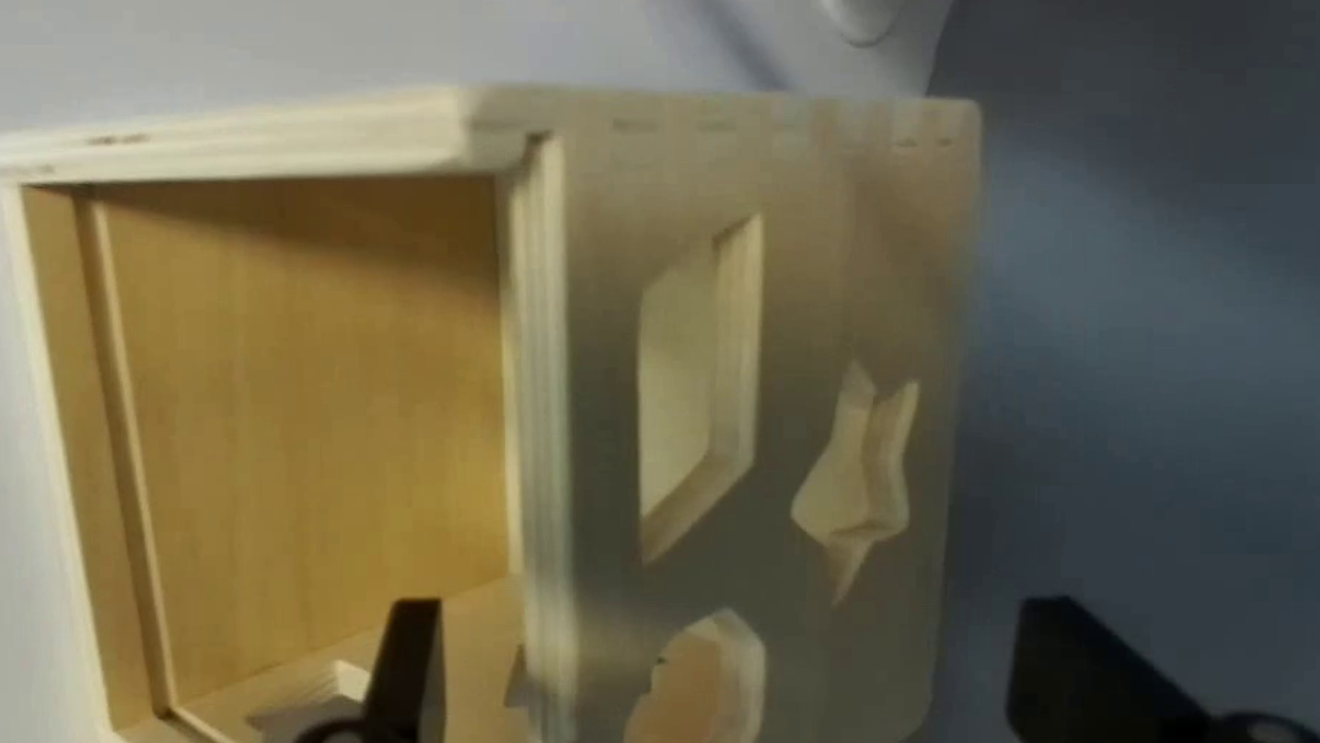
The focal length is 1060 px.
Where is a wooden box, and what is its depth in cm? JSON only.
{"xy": [416, 400], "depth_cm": 29.0}
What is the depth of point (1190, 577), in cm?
42.1
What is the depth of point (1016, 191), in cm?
45.7
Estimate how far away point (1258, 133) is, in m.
0.399
